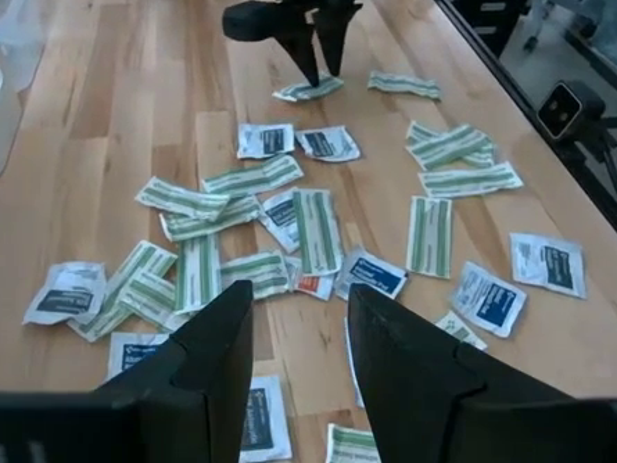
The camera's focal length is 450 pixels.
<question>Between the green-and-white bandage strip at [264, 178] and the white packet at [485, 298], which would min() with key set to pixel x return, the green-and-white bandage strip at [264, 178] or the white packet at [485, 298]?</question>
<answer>The green-and-white bandage strip</answer>
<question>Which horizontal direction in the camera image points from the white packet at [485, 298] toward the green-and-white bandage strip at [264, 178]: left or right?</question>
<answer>Left</answer>
